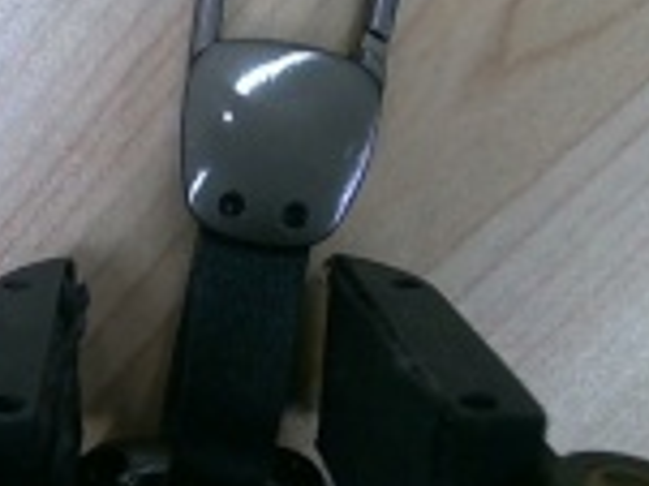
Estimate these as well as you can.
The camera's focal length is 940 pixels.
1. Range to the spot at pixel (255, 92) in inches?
3.4
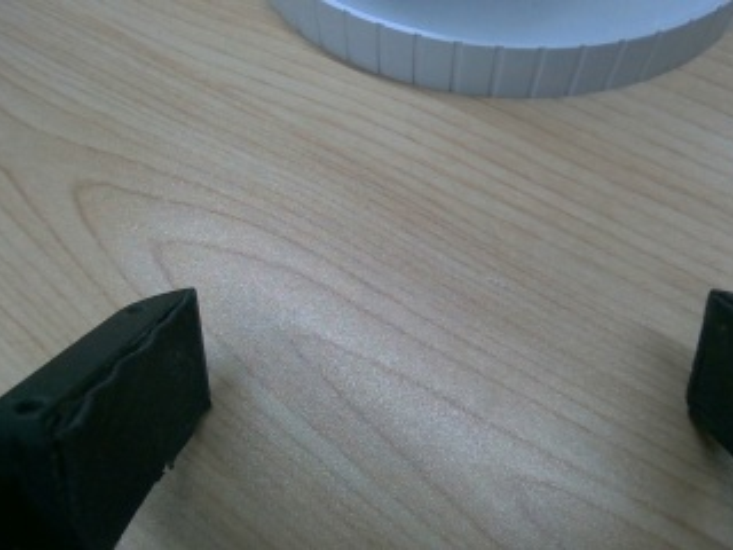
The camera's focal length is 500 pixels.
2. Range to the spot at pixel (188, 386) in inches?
3.1
